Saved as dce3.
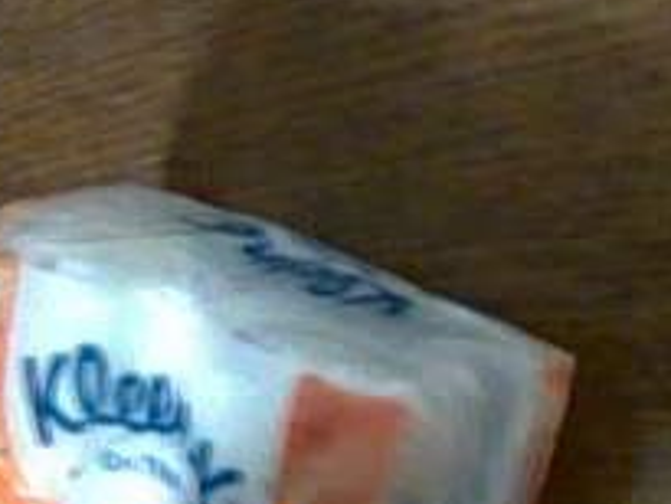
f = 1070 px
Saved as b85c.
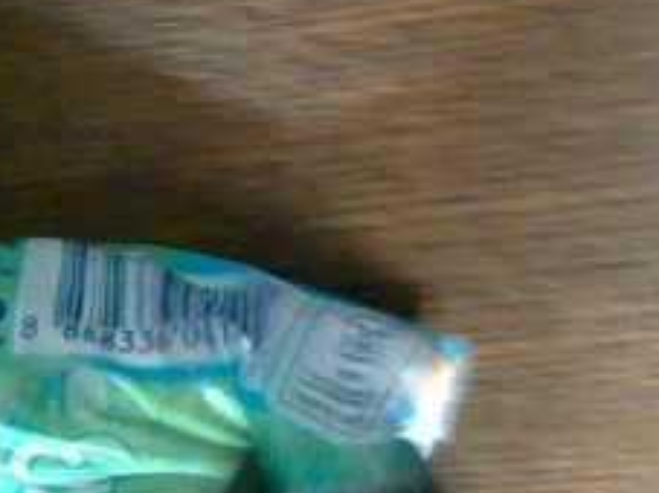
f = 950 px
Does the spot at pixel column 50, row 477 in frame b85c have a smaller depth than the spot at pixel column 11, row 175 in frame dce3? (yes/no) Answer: Yes.
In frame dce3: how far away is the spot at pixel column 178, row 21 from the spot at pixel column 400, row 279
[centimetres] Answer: 3.6
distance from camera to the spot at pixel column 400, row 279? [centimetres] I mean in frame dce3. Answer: 10.0
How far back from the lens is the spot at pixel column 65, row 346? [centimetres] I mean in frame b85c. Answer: 9.1
